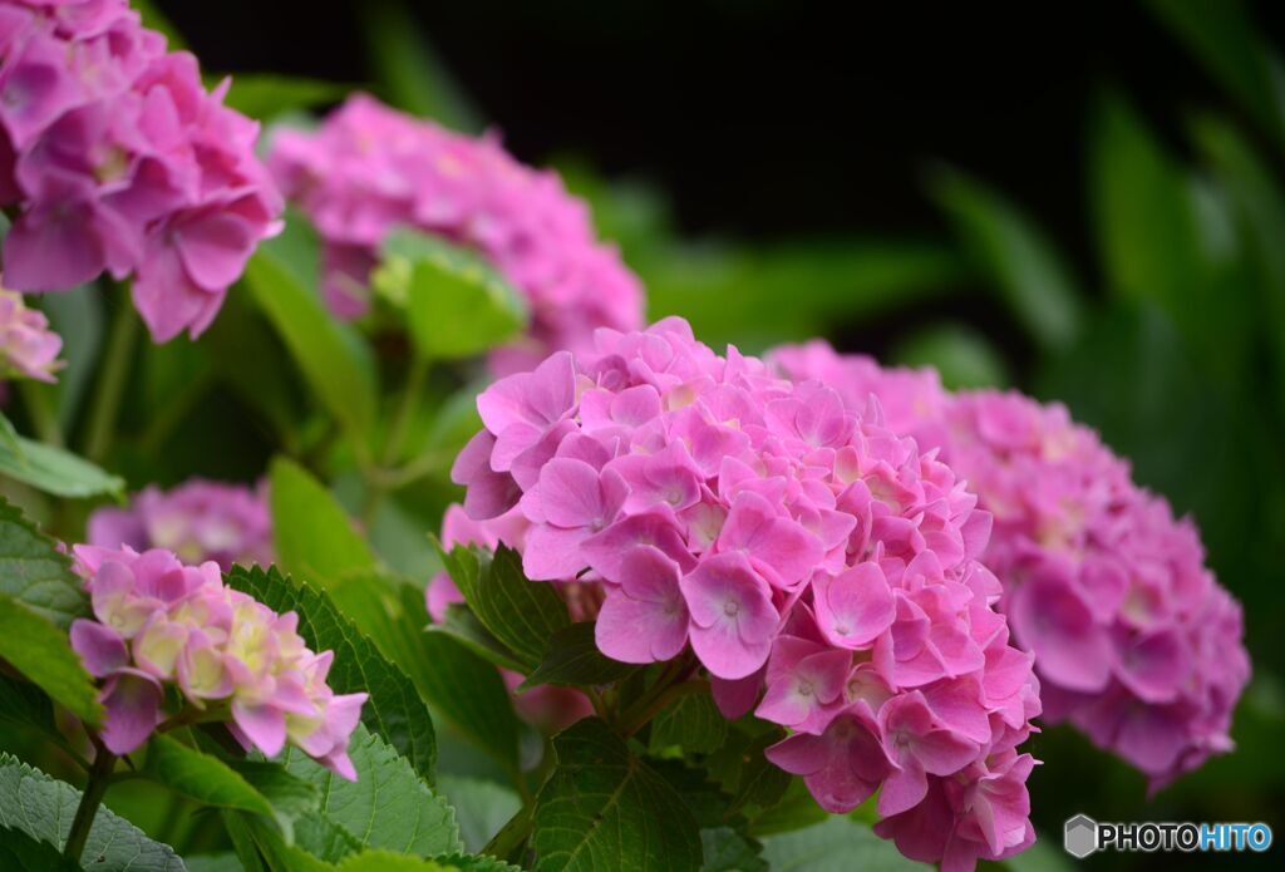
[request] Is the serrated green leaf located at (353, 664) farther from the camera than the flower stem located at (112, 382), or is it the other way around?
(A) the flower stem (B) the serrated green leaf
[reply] A
